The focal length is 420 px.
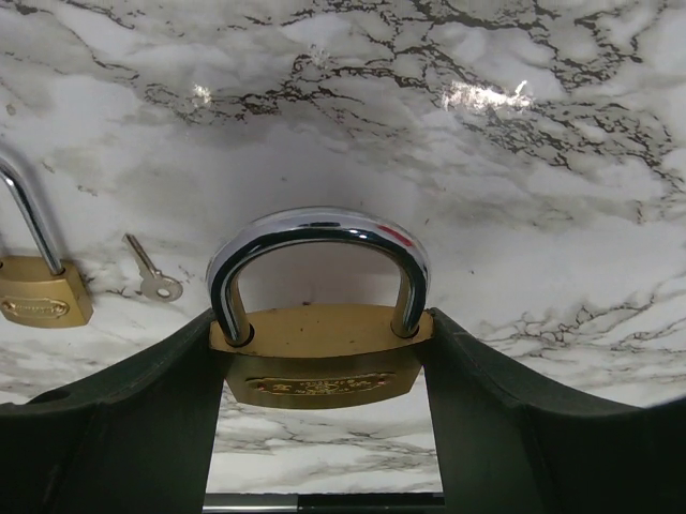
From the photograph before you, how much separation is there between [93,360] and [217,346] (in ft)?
0.375

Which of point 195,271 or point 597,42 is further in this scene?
point 195,271

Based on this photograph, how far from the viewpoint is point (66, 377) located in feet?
0.674

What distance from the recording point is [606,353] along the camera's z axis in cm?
20.4

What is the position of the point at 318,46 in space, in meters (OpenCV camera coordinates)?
(-0.007, -0.055, 0.106)

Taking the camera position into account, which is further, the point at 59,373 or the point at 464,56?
the point at 59,373

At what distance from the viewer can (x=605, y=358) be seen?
0.675 ft

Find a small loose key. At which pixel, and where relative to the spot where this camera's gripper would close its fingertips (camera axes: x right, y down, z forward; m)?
(152,277), offset (-0.067, -0.013, 0.010)

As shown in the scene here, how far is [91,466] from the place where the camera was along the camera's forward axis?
6.4 cm

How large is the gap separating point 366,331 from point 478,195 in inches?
2.31

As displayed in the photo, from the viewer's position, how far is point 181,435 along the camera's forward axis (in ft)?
0.319

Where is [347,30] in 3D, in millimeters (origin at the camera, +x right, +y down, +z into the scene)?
(0, -58, 104)

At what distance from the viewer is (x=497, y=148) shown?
0.127 meters

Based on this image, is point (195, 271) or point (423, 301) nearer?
point (423, 301)

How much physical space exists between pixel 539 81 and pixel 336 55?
0.183 ft

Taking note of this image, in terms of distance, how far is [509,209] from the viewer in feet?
0.468

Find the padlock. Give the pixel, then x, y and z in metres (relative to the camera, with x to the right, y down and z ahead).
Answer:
[319,369], at (-0.008, 0.031, 0.122)

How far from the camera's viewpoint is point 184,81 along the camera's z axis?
11.1 cm

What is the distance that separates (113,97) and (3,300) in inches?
3.60
